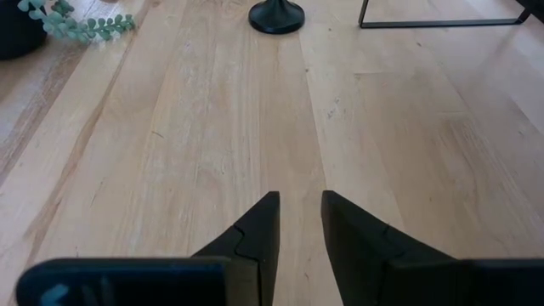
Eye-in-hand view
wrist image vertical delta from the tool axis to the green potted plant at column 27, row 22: up by 8.5 centimeters
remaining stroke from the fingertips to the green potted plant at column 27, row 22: 20.9 centimeters
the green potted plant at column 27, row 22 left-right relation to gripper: left
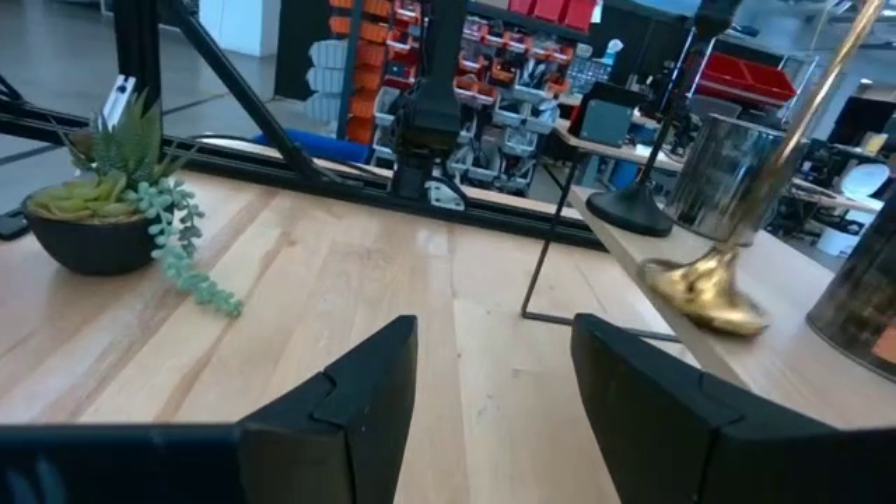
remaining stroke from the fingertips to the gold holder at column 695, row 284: 12.5 centimeters
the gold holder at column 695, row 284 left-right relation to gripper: right
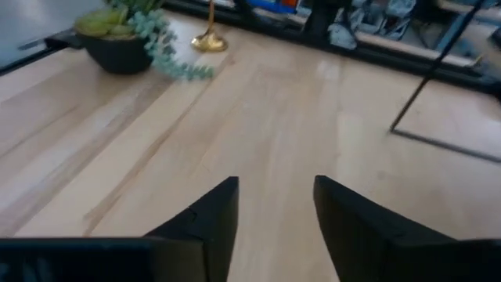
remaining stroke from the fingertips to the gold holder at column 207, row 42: 39.4 centimeters
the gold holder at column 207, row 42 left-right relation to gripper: left
